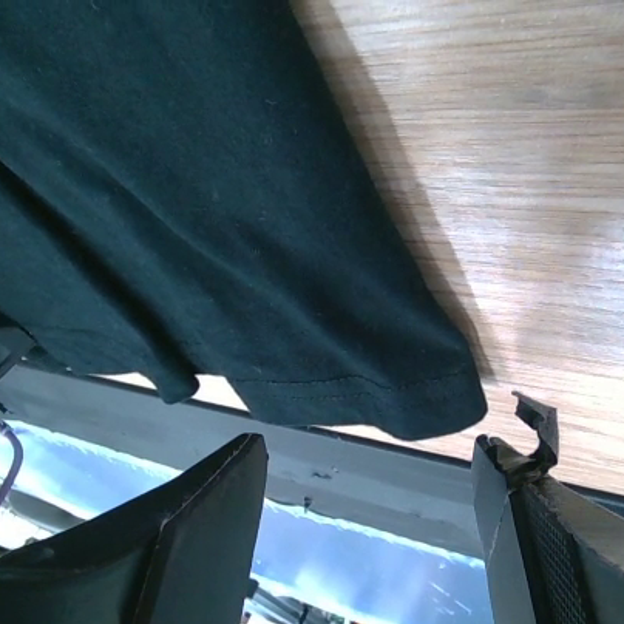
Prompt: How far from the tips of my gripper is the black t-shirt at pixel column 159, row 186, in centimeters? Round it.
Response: Around 8 centimetres, I'd say.

